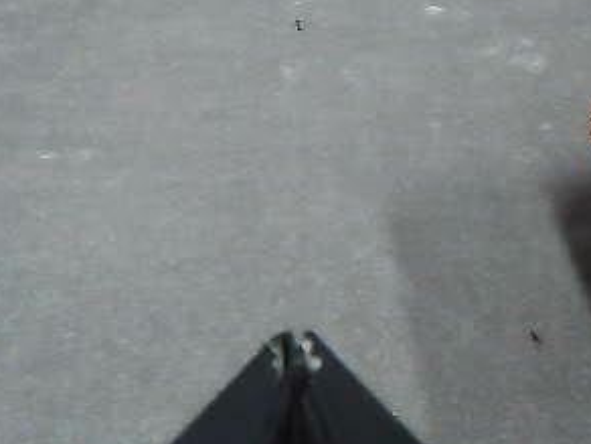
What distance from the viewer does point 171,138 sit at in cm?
41.1

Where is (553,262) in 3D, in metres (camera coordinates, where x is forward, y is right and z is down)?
(0.331, 0.092, 0.014)

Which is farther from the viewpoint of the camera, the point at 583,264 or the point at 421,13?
the point at 421,13

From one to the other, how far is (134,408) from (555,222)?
171 mm

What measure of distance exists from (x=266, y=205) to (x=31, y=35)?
218mm

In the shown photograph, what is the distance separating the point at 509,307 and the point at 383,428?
0.22 meters

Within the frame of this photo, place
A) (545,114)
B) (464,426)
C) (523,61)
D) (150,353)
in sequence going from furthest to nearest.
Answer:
(523,61) > (545,114) > (150,353) > (464,426)

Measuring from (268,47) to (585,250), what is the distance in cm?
21.6

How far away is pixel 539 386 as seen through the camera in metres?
0.28

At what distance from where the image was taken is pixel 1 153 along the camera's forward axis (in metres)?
0.41

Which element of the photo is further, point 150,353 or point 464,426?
point 150,353

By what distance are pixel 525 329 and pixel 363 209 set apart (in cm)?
8.5

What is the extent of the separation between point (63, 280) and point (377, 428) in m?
0.25

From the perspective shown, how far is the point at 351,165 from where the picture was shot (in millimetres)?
387

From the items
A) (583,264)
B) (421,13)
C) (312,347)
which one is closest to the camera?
(312,347)

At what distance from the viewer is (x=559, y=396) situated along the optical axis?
0.28 m

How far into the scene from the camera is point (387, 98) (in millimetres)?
432

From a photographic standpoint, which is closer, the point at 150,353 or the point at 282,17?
the point at 150,353

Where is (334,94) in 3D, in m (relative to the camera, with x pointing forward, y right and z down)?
(0.438, 0.019, -0.061)

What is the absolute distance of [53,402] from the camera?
0.29 meters

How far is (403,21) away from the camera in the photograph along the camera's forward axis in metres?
0.50

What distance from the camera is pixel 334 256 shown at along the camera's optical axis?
33.9 centimetres

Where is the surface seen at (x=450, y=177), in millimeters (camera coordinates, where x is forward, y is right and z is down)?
(377, 64, -18)
